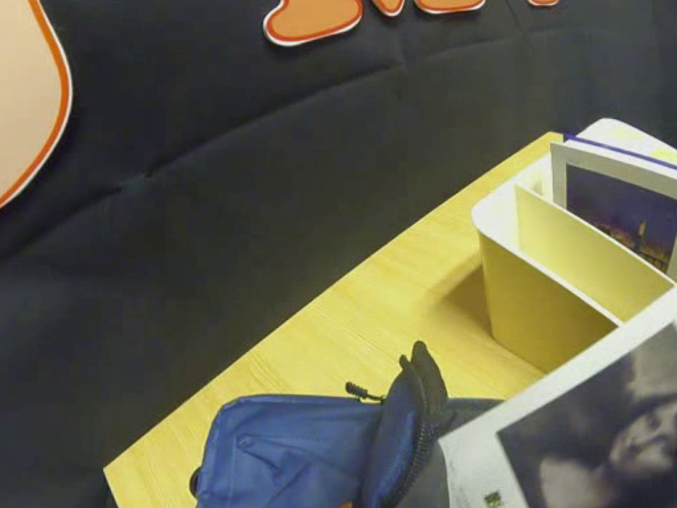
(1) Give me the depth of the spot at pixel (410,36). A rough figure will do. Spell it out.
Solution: Forty-seven centimetres
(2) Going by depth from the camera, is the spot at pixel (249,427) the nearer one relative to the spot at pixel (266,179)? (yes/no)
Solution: Yes
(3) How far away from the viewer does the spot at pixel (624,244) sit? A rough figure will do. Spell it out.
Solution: Thirty-seven centimetres
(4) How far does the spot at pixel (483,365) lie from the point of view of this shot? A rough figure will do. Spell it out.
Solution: Forty-four centimetres
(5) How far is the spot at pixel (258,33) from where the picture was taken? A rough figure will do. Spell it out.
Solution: Thirty-five centimetres
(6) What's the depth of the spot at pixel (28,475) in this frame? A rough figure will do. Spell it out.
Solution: Thirty-five centimetres
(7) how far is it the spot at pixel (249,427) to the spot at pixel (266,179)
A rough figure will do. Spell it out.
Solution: Twenty-nine centimetres
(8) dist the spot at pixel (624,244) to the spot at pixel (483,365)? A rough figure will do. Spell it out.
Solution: Twenty-two centimetres
